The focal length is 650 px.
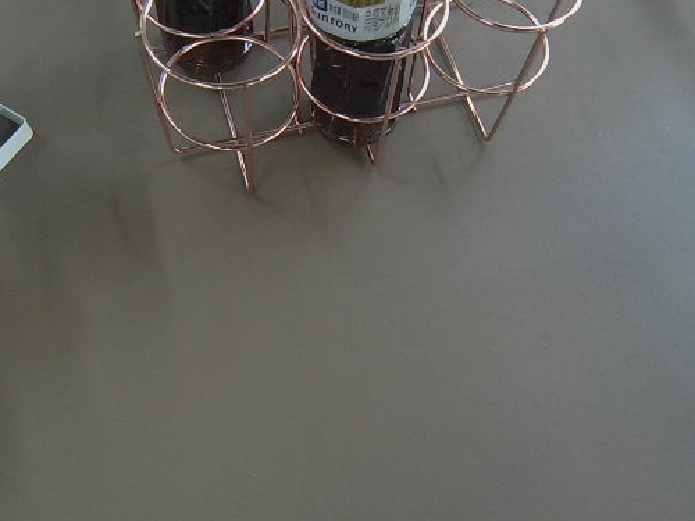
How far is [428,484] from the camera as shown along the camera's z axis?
0.376m

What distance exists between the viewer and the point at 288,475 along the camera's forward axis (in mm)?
371

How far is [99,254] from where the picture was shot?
0.414 meters

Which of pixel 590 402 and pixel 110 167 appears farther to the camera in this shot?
pixel 110 167

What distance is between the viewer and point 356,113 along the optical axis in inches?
16.34

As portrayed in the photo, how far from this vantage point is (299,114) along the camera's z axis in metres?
0.468

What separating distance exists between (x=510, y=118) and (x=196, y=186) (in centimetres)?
23.5

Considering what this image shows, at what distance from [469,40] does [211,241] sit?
0.846 ft

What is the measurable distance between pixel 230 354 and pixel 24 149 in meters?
0.202

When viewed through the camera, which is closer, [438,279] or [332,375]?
[332,375]

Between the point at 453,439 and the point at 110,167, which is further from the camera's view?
the point at 110,167

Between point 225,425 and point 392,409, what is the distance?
100mm

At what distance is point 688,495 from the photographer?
0.386 metres

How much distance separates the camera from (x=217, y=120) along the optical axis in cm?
46.0

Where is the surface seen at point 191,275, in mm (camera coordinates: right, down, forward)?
(-100, 10, 414)

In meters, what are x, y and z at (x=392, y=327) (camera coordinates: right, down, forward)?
(0.029, 0.043, 0.412)

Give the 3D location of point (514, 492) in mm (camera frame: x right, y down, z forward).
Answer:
(99, 137, 379)

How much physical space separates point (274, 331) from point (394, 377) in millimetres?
80

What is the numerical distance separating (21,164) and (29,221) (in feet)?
0.143

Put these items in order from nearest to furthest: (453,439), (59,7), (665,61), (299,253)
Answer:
(453,439)
(299,253)
(59,7)
(665,61)

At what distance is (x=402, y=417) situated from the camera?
0.390 meters

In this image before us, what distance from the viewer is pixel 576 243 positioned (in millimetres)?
448

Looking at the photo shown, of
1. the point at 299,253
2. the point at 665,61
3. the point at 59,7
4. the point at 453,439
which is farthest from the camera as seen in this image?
the point at 665,61
